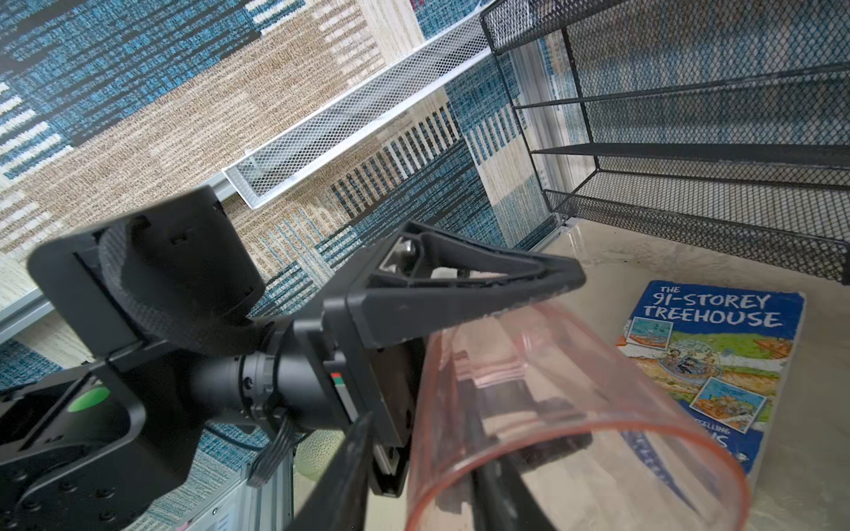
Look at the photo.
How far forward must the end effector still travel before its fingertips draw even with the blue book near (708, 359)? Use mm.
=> 161 mm
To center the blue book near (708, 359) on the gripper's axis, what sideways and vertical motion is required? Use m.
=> 0.291 m to the right and 0.128 m down
